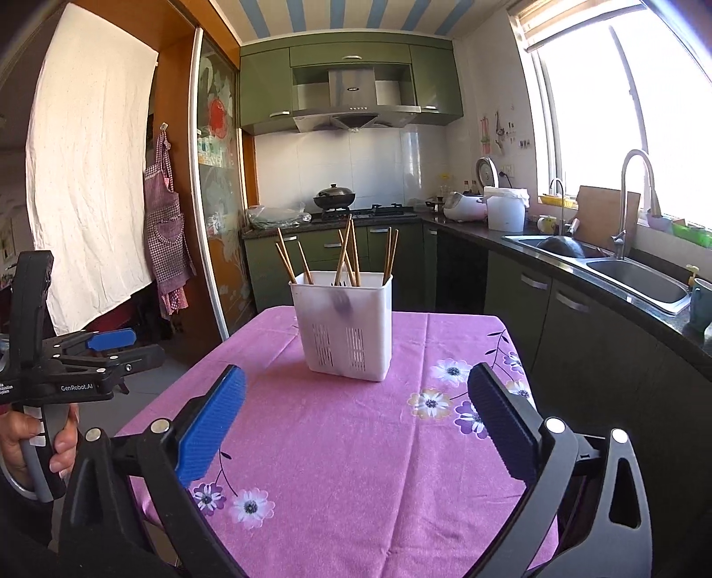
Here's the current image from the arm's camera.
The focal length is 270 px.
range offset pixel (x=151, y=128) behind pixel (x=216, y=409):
95.5 centimeters.
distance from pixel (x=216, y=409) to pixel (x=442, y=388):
35.7 centimeters.
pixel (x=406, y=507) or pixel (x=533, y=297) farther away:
Pixel (x=533, y=297).
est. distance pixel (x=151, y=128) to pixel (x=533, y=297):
203.7 centimeters.
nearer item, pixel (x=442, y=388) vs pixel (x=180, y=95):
Pixel (x=442, y=388).
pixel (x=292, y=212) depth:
192.0 centimeters.
